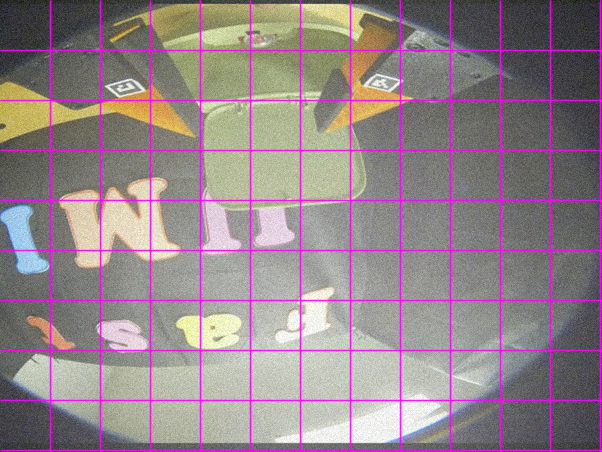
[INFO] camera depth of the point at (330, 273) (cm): 88
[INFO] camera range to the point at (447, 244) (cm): 59
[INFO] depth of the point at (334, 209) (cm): 82
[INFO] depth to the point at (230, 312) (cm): 71
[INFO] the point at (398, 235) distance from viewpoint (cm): 76
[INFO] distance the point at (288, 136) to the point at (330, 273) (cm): 71
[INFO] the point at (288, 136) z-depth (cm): 26
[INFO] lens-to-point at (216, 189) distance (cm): 26
